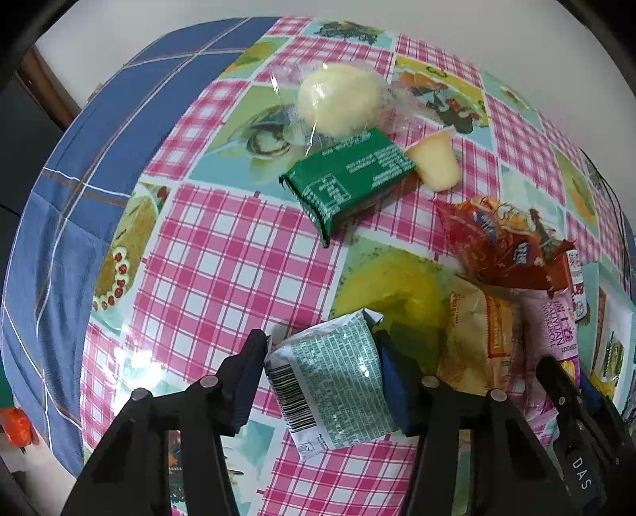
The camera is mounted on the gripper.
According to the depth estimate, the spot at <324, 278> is 14.1 cm from the camera.
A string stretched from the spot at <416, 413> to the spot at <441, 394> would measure 1.1 cm.
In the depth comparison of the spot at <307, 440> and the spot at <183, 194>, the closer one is the spot at <307, 440>.
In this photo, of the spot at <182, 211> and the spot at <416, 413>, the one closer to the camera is the spot at <416, 413>.
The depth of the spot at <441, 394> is 6.5 cm.
